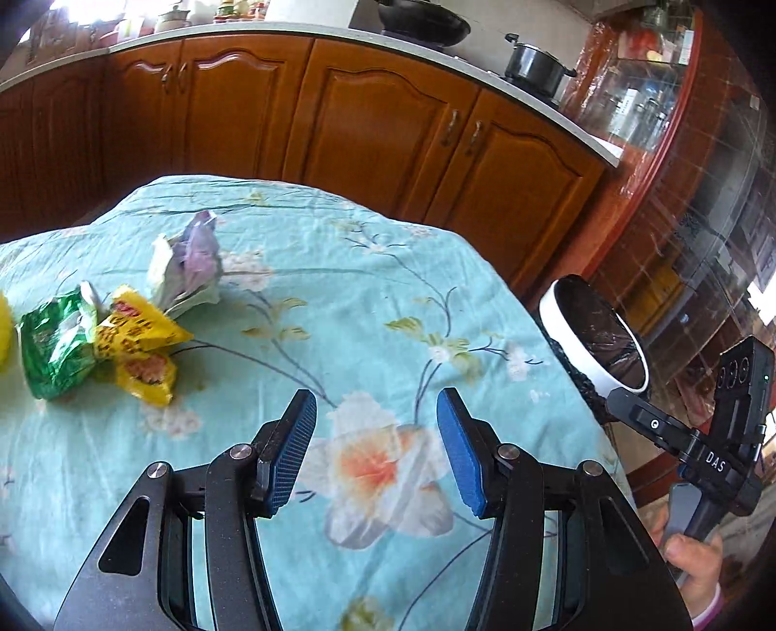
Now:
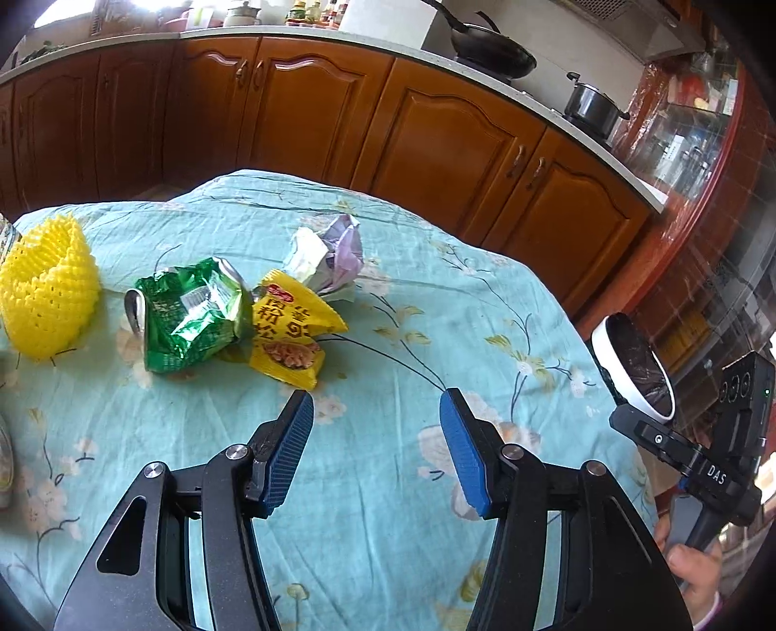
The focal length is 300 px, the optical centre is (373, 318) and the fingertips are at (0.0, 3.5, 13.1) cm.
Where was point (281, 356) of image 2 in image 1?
[138, 372]
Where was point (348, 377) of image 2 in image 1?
[207, 388]
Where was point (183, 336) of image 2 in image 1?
[54, 363]
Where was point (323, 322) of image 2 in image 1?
[162, 334]
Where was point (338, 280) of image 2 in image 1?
[191, 284]
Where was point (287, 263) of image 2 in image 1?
[148, 274]
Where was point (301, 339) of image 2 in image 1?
[138, 354]
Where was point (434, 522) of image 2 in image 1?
[300, 551]
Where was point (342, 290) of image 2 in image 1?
[199, 292]
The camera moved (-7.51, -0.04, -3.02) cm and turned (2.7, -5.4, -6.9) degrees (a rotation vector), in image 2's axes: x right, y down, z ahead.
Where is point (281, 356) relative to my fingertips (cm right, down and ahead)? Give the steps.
Match in image 1: (138, 372)
Lens distortion: too large to triangulate
Depth ≈ 18.2 cm
Right of the camera ≈ -5.8 cm
Down from the camera ≈ 2.4 cm
From the fingertips = (right, down, depth) − fingertips = (-5.8, 2.4, 18.2) − (0.0, 3.5, 13.1) = (-5.8, -1.1, 5.1) cm
Would closing now pinch that exact spot? no
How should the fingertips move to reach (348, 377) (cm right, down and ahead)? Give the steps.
Match in image 1: (207, 388)
Lens distortion: too large to triangulate
Depth ≈ 19.9 cm
Right of the camera = (x − centre x) × depth / focal length = (348 − 373) × 19.9 / 300 = -1.7 cm
Down from the camera = (y − centre y) × depth / focal length = (377 − 318) × 19.9 / 300 = 3.9 cm
From the fingertips = (right, down, depth) − fingertips = (-1.7, 3.9, 19.9) − (0.0, 3.5, 13.1) = (-1.7, 0.4, 6.8) cm
Would closing now pinch that exact spot? no
